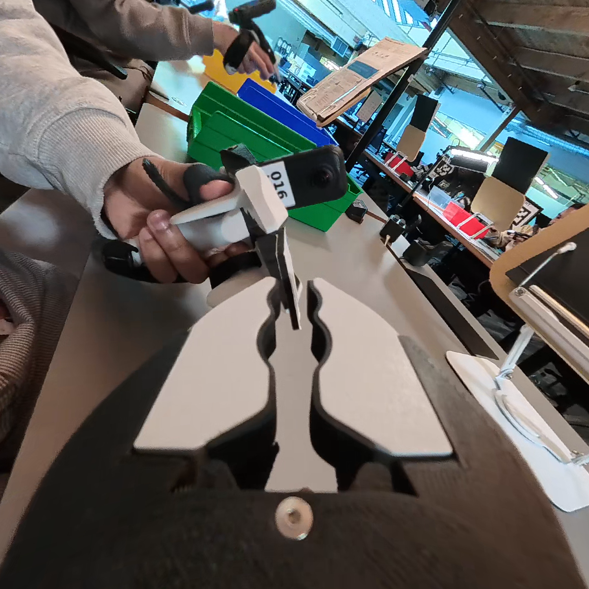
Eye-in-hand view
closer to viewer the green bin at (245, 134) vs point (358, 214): green bin at (245, 134)
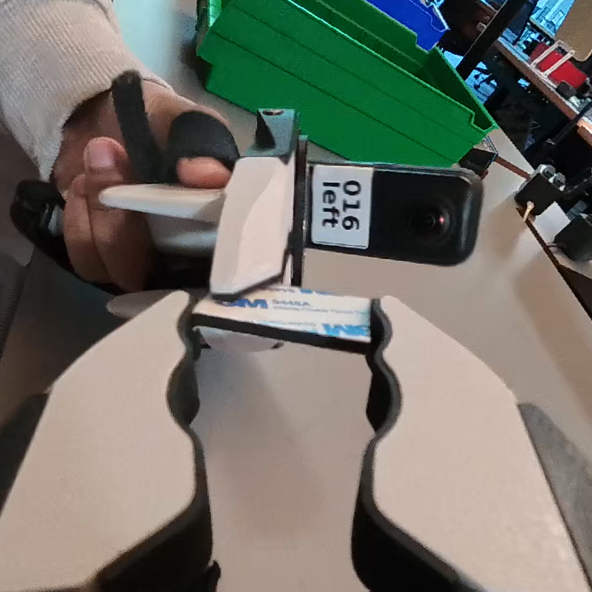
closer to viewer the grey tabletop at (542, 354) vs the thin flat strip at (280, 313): thin flat strip
